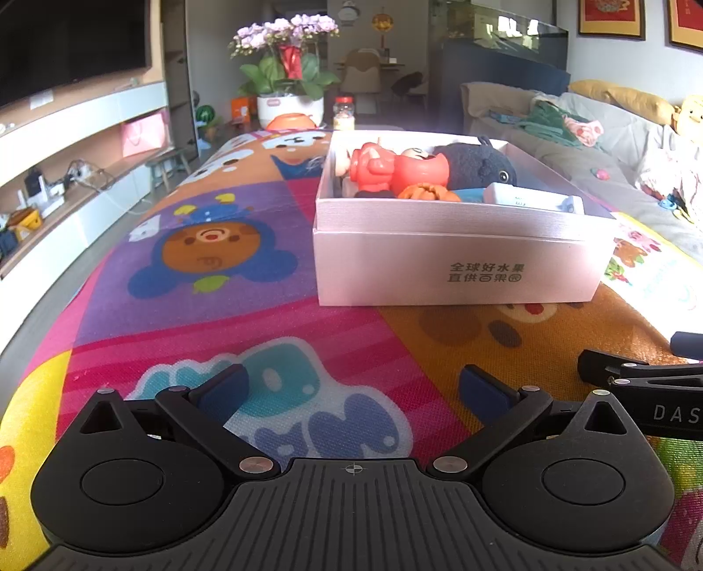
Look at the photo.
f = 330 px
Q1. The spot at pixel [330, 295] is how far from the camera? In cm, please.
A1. That's 19.1 cm.

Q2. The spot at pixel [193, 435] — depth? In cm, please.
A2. That's 6.9 cm.

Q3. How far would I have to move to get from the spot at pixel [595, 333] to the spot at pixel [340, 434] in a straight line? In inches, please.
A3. Looks like 7.0 in.

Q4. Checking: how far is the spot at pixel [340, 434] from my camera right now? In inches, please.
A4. About 5.3 in.

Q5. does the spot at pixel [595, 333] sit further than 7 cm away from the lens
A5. yes

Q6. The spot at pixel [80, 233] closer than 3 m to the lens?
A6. yes

